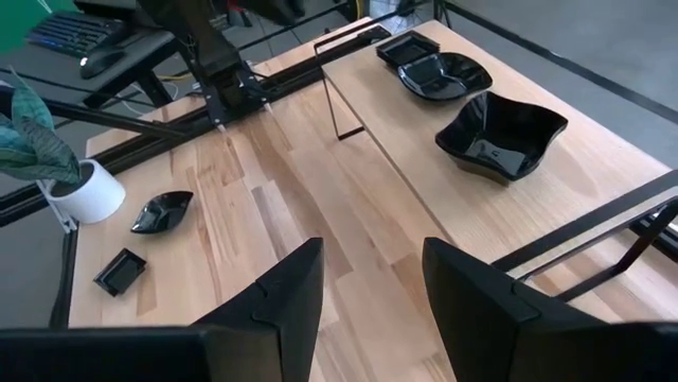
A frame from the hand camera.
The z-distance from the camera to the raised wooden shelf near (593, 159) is 316 millimeters.
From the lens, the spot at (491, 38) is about 2235 millimeters away.
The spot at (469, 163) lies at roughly 312 millimeters from the camera.
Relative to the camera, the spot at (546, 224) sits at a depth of 286 millimeters.
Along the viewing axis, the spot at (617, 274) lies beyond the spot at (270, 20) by 83 millimeters.
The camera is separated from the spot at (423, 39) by 460 millimeters.
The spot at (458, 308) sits 80 millimeters from the camera.
